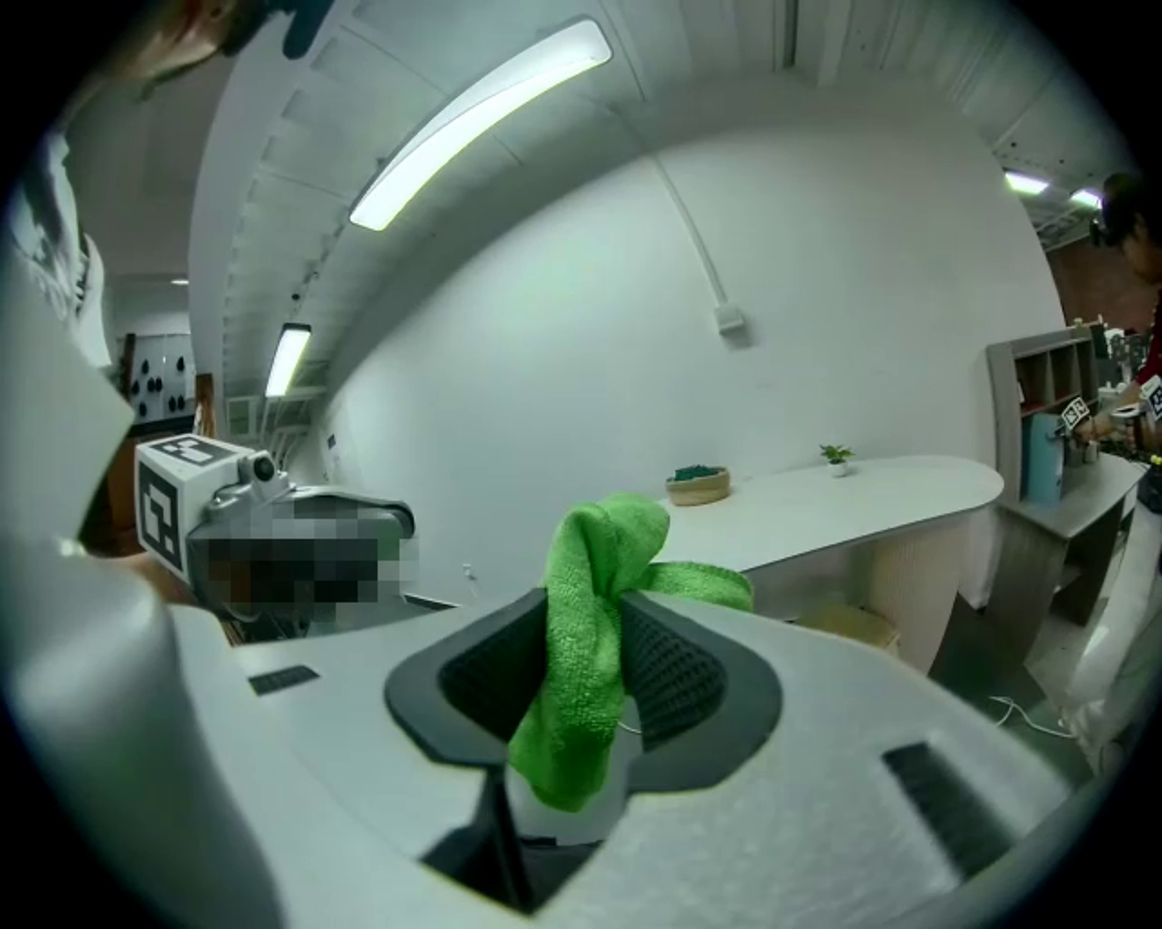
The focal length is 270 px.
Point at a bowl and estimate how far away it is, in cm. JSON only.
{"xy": [699, 483], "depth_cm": 84.1}
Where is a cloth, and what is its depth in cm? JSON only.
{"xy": [609, 543], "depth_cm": 10.8}
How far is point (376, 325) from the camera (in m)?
1.768
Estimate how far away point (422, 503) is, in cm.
181.6
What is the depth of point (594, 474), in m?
1.197
